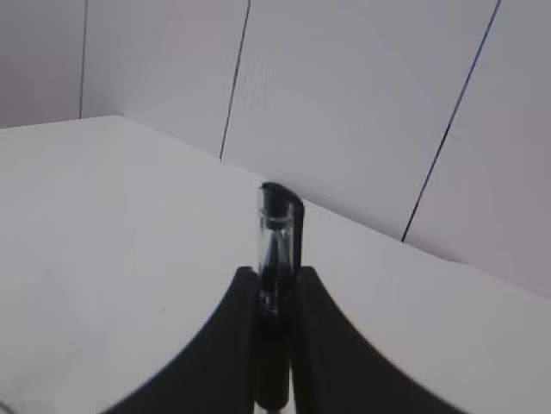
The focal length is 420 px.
How far is the surface at x=372, y=30 beyond the surface at x=134, y=284 as seen from the camera?
=> About 0.21 m
If I'm looking through this camera, how far away is the surface at x=8, y=84?
=> About 1.12 m
the camera and the surface at x=456, y=28 less than 1 m apart? True or false?
=> True
Which would the camera see as farther away: the surface at x=358, y=360 or the surface at x=124, y=126?
=> The surface at x=124, y=126
I'm wondering how far the surface at x=456, y=28 is from the surface at x=124, y=126.
=> About 0.67 m
Compute the depth of the surface at x=221, y=137 in camera coordinates.
=> About 0.86 m
